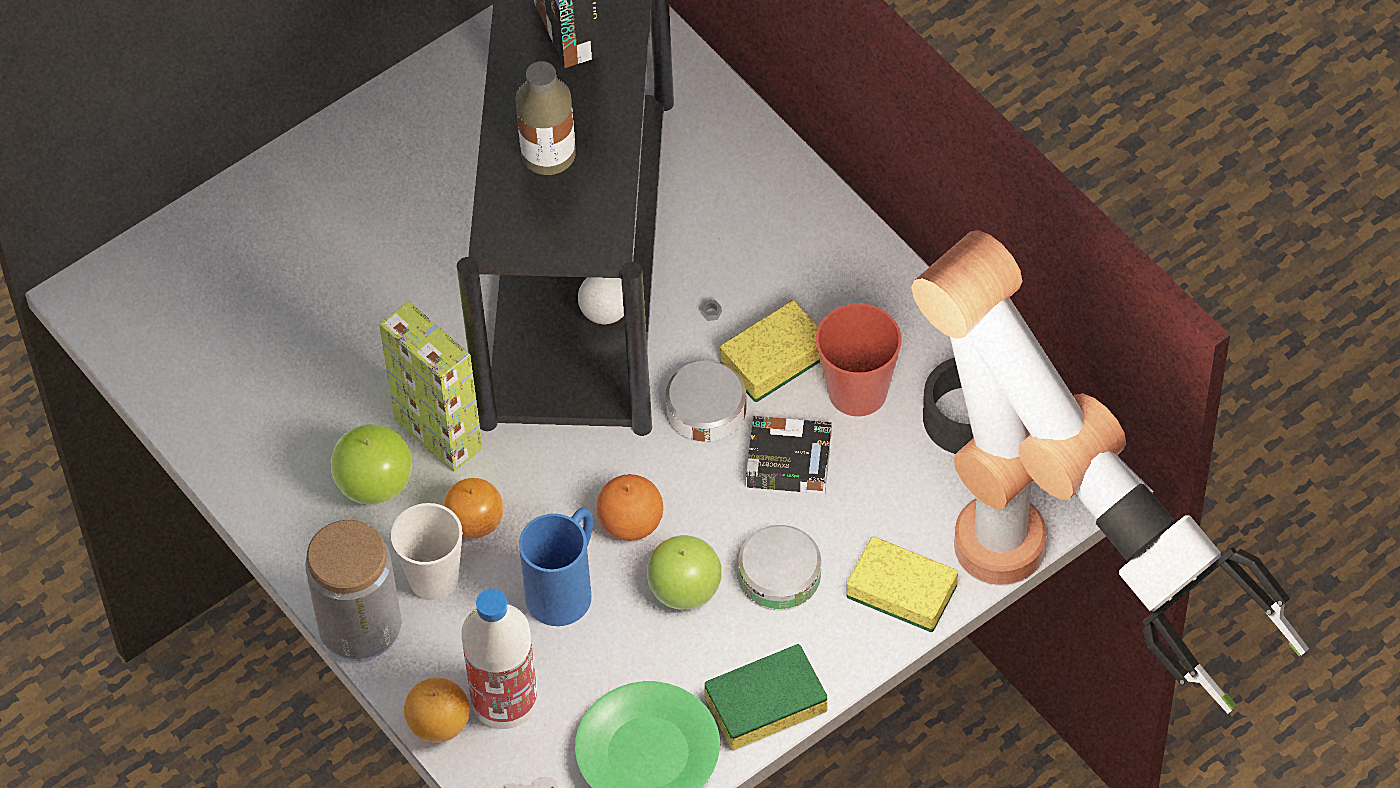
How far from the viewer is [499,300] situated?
14.159 feet

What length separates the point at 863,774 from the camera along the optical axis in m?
4.931

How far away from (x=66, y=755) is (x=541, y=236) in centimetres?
129.2

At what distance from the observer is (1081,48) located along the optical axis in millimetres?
5527

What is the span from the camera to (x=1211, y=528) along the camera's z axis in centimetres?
510.8

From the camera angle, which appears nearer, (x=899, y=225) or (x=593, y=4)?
(x=593, y=4)

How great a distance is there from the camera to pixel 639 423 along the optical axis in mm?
4215

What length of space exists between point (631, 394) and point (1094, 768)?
103.6 cm

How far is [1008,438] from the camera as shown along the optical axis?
3945 mm

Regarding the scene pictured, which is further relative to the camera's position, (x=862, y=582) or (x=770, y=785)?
(x=770, y=785)

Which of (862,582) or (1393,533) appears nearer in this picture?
(862,582)

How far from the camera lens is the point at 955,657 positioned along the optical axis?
5.016 m

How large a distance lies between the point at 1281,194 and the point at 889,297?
1220 millimetres

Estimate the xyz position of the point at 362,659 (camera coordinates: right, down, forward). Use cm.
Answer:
(-34.4, 27.1, 408.9)

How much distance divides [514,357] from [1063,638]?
2.833 feet

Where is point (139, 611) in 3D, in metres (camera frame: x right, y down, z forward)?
(-0.696, 0.270, 4.974)

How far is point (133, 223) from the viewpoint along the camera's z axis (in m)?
4.394
